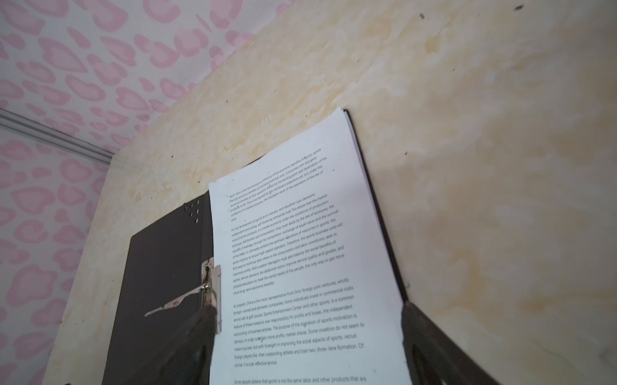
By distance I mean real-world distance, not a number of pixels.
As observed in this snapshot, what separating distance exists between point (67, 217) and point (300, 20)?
0.813 metres

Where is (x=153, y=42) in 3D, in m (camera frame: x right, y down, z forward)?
(-0.322, -0.298, 0.452)

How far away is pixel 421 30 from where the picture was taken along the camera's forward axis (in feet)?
0.738

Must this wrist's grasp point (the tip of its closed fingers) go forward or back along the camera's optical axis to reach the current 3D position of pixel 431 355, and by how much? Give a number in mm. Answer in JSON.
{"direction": "back", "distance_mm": 24}

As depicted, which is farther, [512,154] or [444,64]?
[444,64]

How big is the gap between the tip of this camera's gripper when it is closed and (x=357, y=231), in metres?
0.111

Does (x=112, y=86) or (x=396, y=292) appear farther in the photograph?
(x=112, y=86)

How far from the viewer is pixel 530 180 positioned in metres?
0.145

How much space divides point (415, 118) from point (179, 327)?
1.189 feet

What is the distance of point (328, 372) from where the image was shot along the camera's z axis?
17.2cm

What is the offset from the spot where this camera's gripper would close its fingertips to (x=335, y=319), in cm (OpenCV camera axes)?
(2.6, 4.8, 8.6)

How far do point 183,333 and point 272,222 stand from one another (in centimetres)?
17.3

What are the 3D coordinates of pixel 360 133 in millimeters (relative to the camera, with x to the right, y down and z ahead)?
(57, -59, 228)

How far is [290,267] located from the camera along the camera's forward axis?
217mm

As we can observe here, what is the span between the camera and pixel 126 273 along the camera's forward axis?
405 millimetres

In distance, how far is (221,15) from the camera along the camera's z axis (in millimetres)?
420

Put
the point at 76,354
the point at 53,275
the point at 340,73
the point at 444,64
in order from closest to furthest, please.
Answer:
the point at 444,64 < the point at 340,73 < the point at 76,354 < the point at 53,275

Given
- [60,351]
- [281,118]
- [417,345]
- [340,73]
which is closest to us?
[417,345]

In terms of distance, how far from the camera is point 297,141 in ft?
0.865

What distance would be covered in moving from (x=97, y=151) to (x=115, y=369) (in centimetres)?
66.1

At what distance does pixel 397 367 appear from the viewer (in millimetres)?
151

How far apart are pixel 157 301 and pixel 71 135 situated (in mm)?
668

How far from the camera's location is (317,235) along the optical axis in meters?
0.212

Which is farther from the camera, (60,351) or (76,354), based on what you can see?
(60,351)

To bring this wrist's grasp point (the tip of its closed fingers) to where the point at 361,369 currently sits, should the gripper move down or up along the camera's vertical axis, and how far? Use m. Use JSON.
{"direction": "down", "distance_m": 0.073}

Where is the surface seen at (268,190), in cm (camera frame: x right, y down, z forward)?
(-4.7, -0.3, 26.4)

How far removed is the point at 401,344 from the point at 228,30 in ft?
1.823
